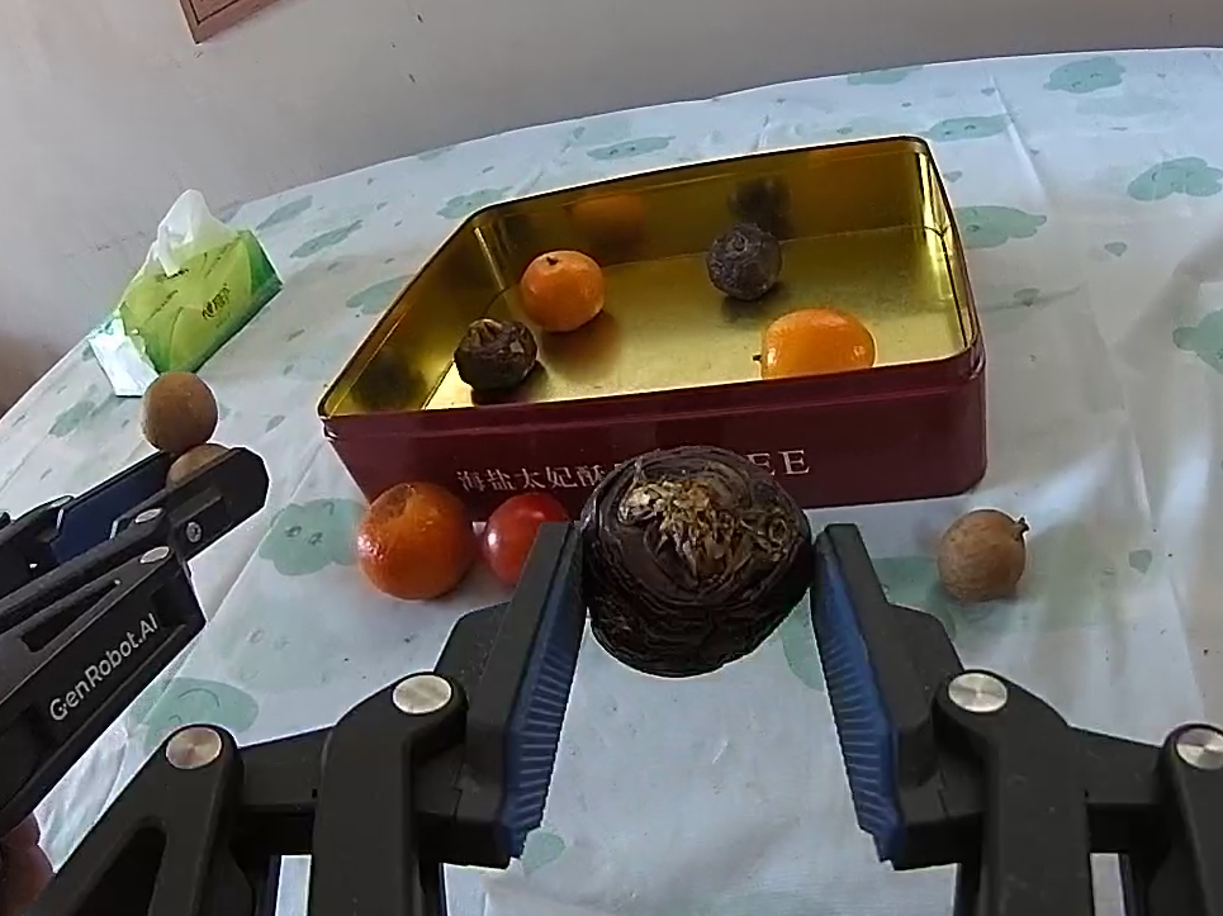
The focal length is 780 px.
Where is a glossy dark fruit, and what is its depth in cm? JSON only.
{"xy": [740, 256], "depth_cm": 35.3}
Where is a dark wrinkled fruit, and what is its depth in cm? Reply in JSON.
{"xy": [698, 547], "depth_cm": 11.3}
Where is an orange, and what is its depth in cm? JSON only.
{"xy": [417, 547], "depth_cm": 24.0}
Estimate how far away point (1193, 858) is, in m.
0.049
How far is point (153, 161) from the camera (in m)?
1.009
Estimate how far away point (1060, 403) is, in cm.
25.4
